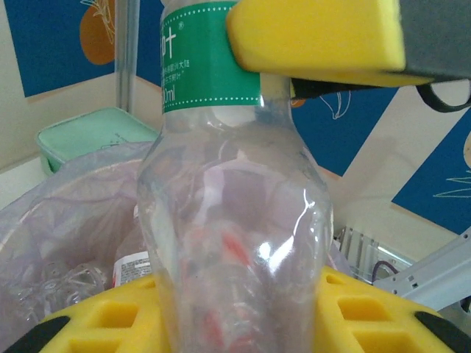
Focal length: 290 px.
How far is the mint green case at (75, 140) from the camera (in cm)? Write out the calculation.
Actual size ≈ 22.4 cm
Endpoints: (41, 152), (139, 120)
Size in the image = √((139 - 41)² + (152 - 120)²) = 103 px
Depth = focal length · actual size / size in the image = 290 · 22.4 / 103 = 63.1 cm
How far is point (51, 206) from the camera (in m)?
0.233
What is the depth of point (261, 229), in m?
0.073
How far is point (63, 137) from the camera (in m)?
0.599
